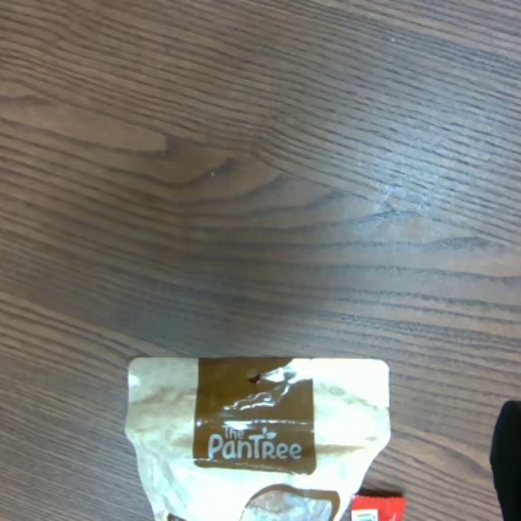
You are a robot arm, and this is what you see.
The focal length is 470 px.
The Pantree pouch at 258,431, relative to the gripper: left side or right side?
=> Right.
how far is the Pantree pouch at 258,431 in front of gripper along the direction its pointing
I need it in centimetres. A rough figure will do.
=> About 13 centimetres.
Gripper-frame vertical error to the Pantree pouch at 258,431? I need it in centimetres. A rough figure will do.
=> Down 14 centimetres.
